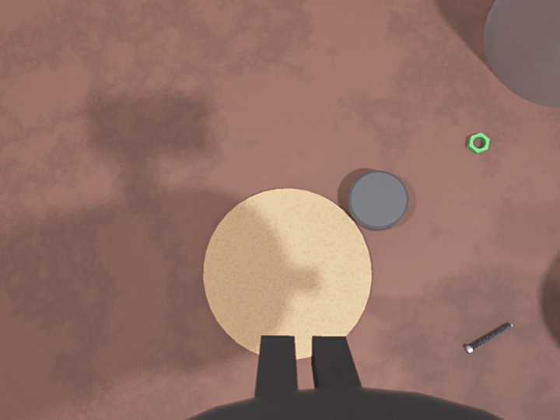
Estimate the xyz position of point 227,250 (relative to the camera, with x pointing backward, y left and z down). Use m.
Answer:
(-0.267, 0.030, 0.023)

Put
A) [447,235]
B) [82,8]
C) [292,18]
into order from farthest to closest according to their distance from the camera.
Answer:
[82,8]
[292,18]
[447,235]

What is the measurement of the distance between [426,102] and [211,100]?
127 millimetres

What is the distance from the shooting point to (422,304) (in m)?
0.25

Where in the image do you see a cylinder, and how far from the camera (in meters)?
(378, 200), 0.241 meters

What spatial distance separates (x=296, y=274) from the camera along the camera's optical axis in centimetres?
25.9

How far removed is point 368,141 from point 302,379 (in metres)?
0.14

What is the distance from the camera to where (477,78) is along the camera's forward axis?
26.0 centimetres

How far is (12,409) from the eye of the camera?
28.0cm

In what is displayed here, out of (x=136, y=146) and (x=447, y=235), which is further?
(x=136, y=146)

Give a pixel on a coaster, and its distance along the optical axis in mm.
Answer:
(287, 270), 260 mm

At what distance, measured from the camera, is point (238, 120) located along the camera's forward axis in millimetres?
279

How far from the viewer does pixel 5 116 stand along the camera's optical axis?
303mm

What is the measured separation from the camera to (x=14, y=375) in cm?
28.3

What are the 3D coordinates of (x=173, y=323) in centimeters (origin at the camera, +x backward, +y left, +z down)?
(-27.1, 6.3, 6.7)

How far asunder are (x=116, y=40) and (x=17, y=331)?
0.19 metres

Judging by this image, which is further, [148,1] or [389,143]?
[148,1]

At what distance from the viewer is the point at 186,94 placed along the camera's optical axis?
0.29 m

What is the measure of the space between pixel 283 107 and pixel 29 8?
189mm

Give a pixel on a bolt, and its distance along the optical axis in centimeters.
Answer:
[488,338], 24.2 centimeters

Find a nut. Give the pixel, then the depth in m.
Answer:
(481, 138), 0.254 m
